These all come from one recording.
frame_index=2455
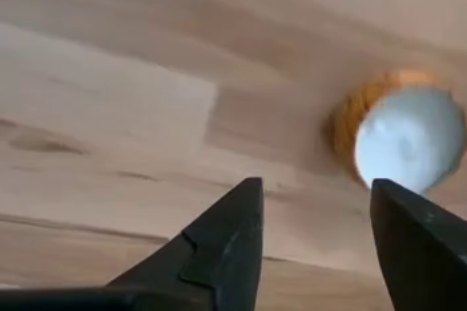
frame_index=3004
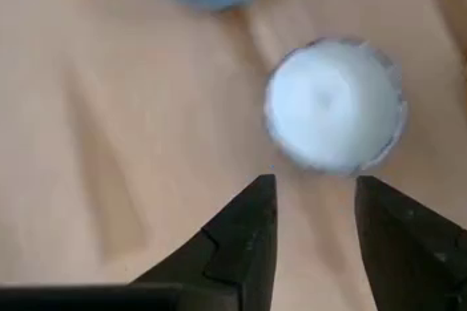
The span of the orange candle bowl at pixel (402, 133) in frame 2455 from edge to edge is 61 mm.
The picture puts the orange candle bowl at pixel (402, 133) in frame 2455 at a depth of 208 mm.
